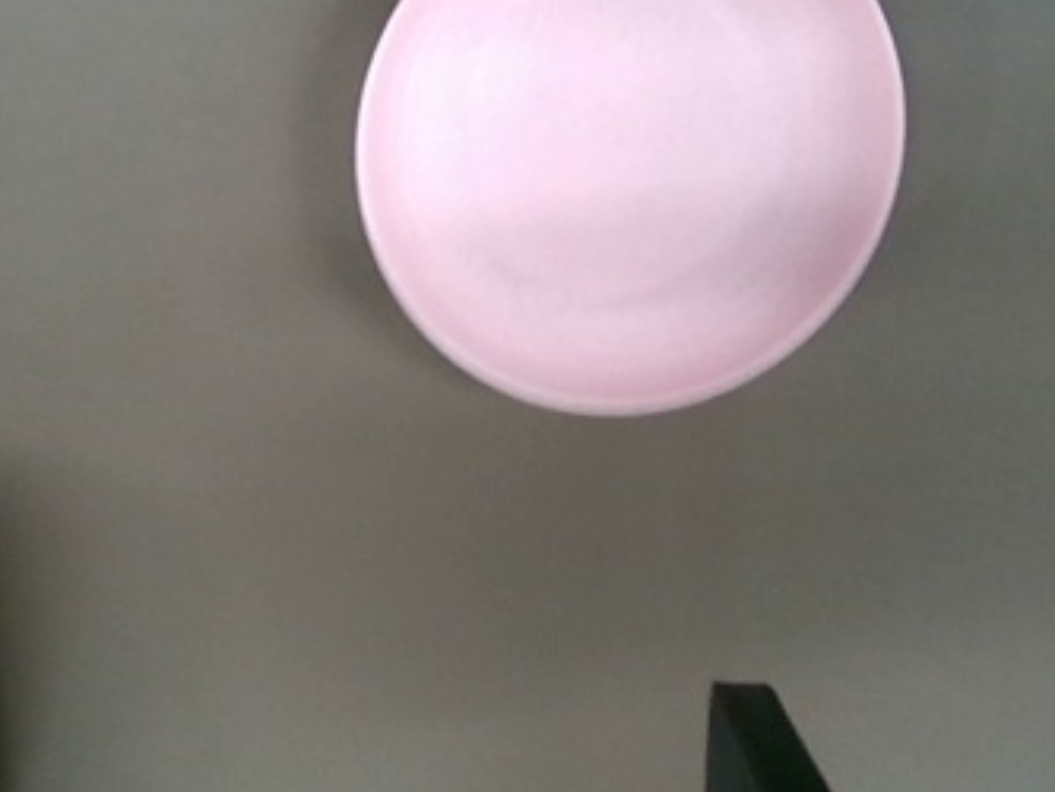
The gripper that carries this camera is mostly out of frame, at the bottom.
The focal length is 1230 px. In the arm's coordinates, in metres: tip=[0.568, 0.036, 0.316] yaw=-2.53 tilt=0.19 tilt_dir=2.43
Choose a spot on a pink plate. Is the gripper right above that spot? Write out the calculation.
Pink plate: at (635, 121)
Going straight down, the gripper lands at: (354, 236)
Gap right in the image ≈ 0.106 m
Gap up in the image ≈ 0.042 m
Image right, in the arm's axes = (cos(yaw), sin(yaw)) = (cos(-2.53), sin(-2.53)) = (-0.819, -0.574)
Image up, in the arm's axes = (-sin(yaw), cos(yaw)) = (0.574, -0.819)
Move = gap right × image right + gap up × image up = 0.106 × (-0.819, -0.574) + 0.042 × (0.574, -0.819) = (-0.063, -0.095) m
New position = tip + move = (0.568, 0.036) + (-0.063, -0.095) = (0.505, -0.059) m
Length of the move = √((-0.063)² + (-0.095)²) = 0.114 m
Lined up (within 0.02 m)? 0.114 ≥ 0.02, so no
